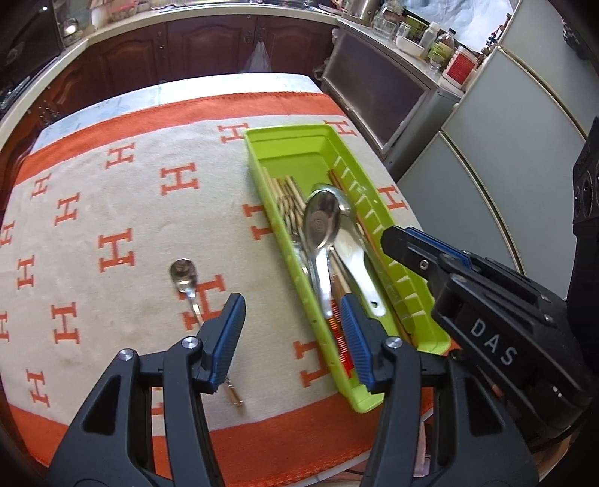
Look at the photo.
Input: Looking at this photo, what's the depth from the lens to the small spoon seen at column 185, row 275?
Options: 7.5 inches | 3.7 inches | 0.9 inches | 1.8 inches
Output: 7.5 inches
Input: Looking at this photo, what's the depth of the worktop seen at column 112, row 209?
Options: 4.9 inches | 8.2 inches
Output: 8.2 inches
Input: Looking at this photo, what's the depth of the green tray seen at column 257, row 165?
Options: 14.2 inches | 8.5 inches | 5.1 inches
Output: 8.5 inches
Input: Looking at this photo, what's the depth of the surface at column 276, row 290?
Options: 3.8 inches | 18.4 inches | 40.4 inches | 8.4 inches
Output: 8.4 inches
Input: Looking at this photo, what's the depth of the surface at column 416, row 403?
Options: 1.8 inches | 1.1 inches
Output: 1.8 inches
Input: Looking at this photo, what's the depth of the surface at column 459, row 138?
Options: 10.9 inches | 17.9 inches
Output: 17.9 inches
